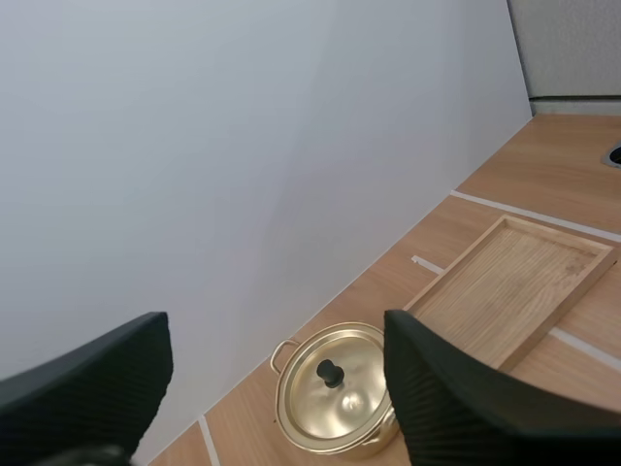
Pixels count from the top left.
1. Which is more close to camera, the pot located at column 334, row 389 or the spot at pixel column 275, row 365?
pot located at column 334, row 389
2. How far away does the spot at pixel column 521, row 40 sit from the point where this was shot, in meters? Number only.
0.700
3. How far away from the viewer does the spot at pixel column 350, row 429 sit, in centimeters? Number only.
41.0
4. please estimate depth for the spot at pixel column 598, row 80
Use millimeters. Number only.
653
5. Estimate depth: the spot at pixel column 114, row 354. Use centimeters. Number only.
8.6
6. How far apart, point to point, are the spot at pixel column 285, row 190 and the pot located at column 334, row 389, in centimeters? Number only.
28.8
